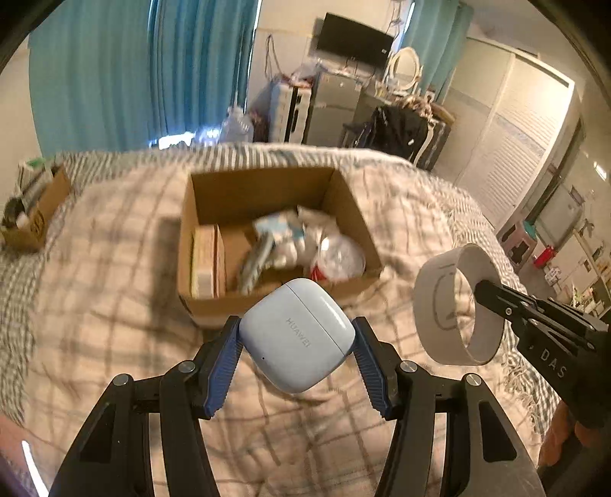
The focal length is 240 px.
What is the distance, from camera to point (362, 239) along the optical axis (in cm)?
28.6

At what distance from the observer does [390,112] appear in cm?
115.6

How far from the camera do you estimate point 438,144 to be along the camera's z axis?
166.7 centimetres

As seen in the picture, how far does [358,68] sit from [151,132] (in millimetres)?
2057

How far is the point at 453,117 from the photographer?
1535 millimetres

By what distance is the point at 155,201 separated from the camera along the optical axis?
32.5 centimetres

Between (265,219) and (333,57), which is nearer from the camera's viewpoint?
(265,219)

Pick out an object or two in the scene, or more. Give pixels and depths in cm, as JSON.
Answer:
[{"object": "earbud case", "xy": [296, 338], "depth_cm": 9.7}, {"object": "cardboard box", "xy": [264, 187], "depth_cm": 34.2}]

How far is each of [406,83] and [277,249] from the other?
233.5 cm

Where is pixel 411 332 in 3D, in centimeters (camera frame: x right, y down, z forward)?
(16.4, 10.9, 29.6)

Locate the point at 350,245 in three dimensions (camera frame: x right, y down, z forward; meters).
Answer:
(0.066, -0.013, 0.286)

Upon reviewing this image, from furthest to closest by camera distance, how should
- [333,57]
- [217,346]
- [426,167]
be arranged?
1. [426,167]
2. [333,57]
3. [217,346]

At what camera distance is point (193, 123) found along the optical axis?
70.15 inches

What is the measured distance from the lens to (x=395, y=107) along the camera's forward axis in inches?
45.07

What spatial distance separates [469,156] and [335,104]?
128.9 centimetres

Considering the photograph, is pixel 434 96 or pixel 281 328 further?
pixel 434 96

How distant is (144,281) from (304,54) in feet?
7.134

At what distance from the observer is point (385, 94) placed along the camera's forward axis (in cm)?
173.9
